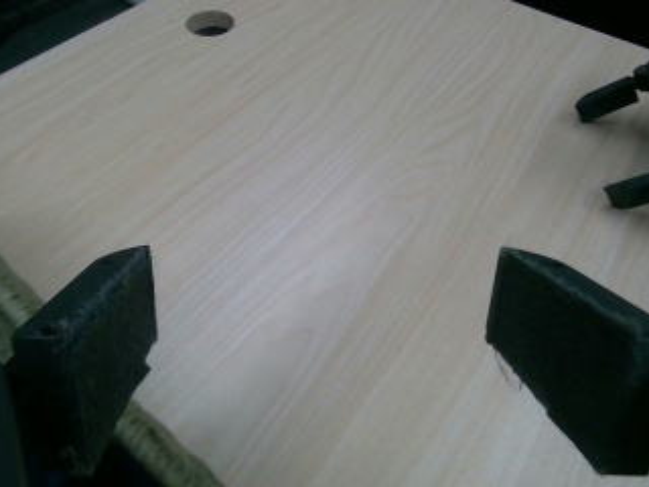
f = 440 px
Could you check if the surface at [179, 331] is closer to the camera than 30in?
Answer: yep
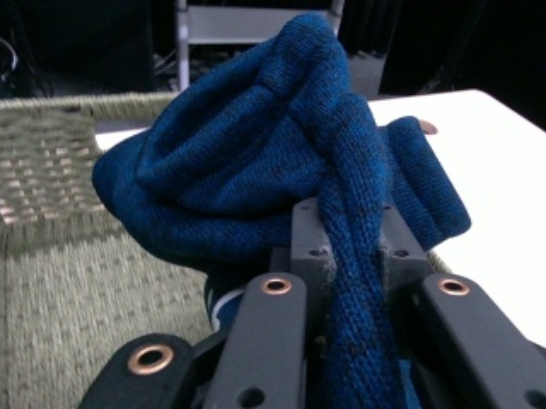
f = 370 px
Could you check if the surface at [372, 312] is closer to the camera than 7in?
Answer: yep
